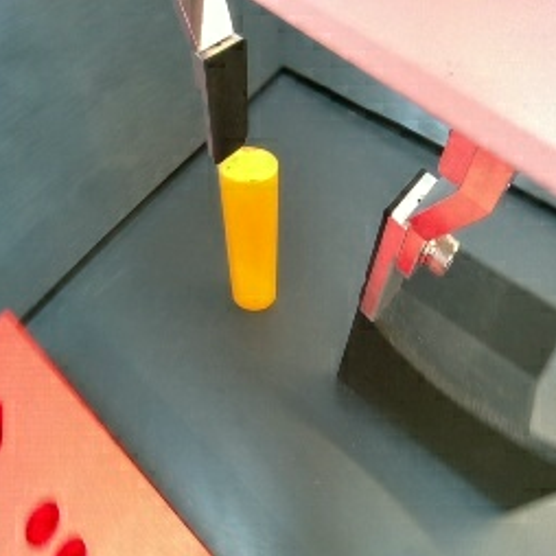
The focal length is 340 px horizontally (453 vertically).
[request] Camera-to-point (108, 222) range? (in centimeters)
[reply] 29.1 cm
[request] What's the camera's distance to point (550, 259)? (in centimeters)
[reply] 30.1 cm
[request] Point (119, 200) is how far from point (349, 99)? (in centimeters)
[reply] 25.8 cm
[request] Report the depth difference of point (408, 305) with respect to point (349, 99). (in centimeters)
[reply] -12.2 cm
